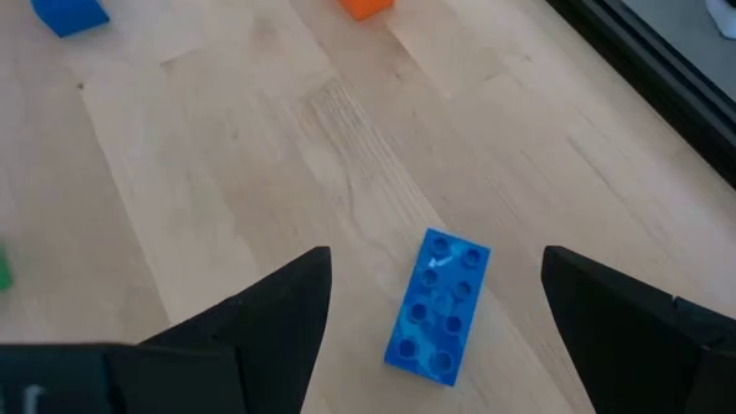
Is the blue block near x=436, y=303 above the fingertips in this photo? no
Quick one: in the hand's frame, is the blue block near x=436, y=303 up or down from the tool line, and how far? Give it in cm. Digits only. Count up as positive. -5.3
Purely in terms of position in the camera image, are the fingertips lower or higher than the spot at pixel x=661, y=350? higher
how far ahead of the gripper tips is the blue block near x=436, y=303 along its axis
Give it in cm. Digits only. 5.4
